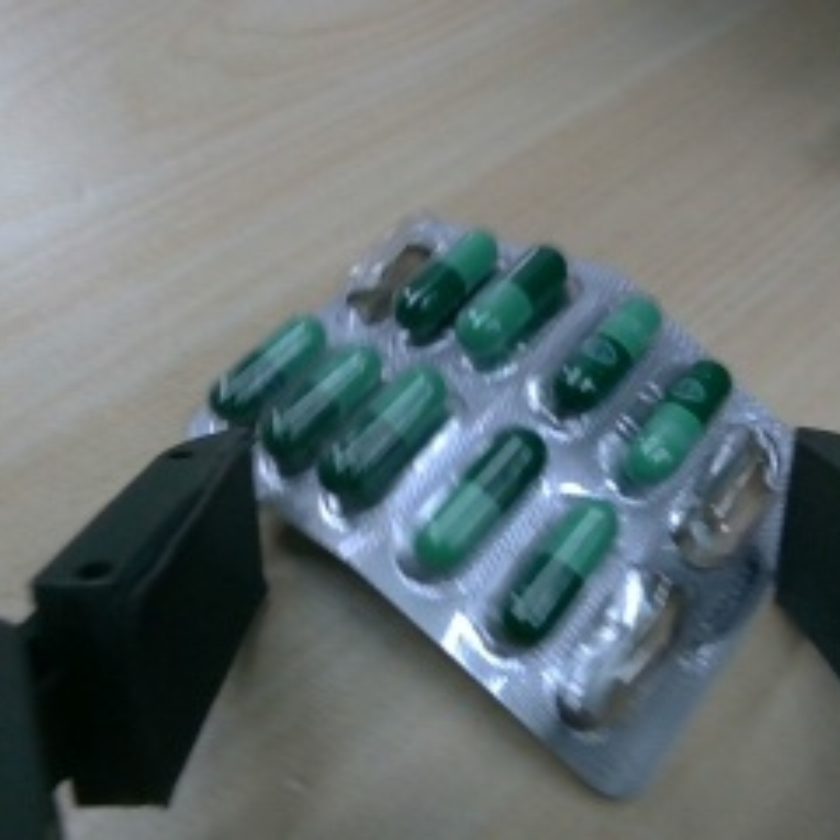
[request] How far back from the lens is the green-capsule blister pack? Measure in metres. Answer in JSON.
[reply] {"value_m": 0.106}
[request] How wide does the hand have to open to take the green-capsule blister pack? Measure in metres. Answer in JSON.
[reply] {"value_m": 0.079}
